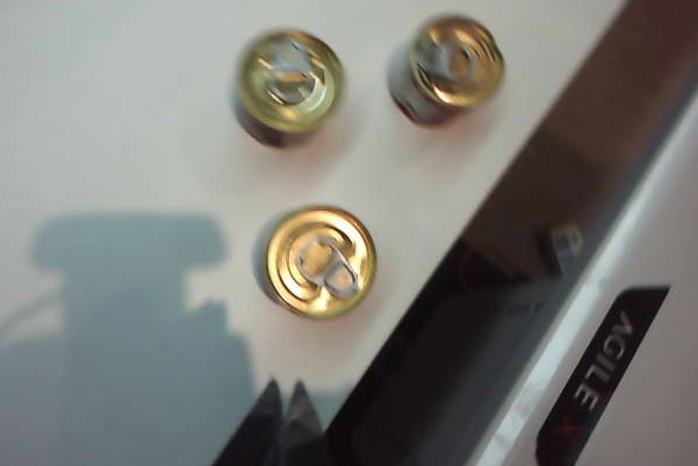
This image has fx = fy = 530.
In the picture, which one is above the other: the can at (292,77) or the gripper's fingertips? the can at (292,77)
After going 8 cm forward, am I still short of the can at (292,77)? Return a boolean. true
